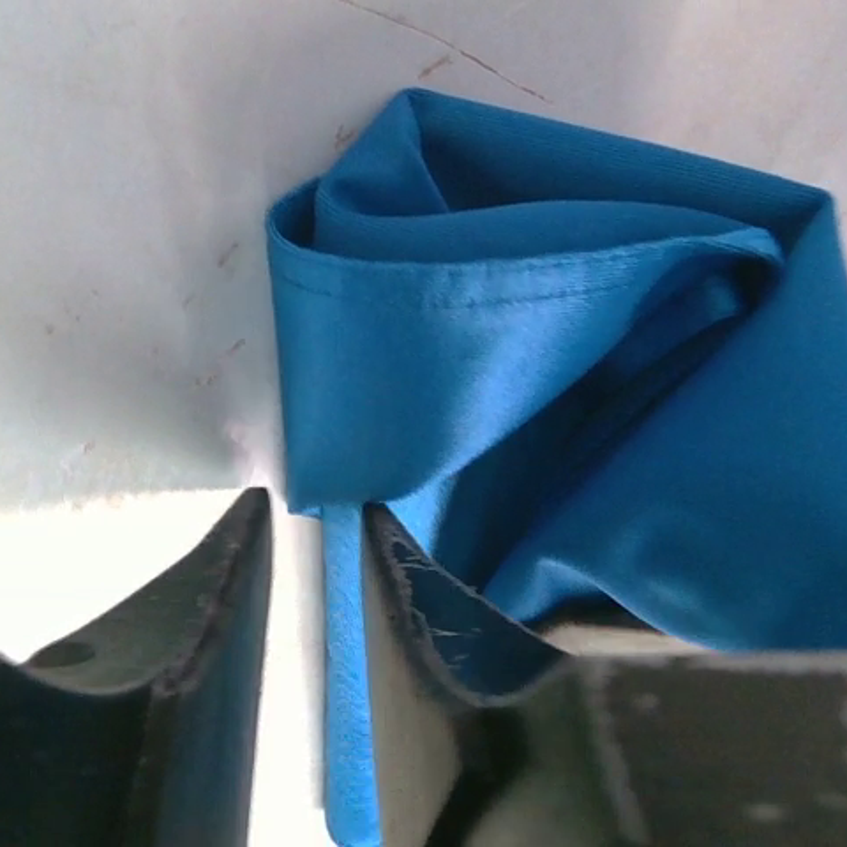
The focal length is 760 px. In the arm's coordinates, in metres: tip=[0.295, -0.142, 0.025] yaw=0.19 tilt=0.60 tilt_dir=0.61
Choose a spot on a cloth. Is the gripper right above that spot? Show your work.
Cloth: pixel (577, 378)
Spot straight below the gripper: (308, 513)
Gap right in the image ≈ 0.037 m
Gap up in the image ≈ 0.034 m
Image right, in the arm's axes = (cos(yaw), sin(yaw)) = (cos(0.19), sin(0.19)) = (0.982, 0.189)
Image up, in the arm's axes = (-sin(yaw), cos(yaw)) = (-0.189, 0.982)
Move = gap right · image right + gap up · image up = 0.037 · (0.982, 0.189) + 0.034 · (-0.189, 0.982) = (0.030, 0.040) m
Goal = tip + move = (0.295, -0.142) + (0.030, 0.040) = (0.325, -0.102) m
Distance to move = √(0.030² + 0.040²) = 0.050 m
Lined up (within 0.02 m)? 0.050 ≥ 0.02, so no
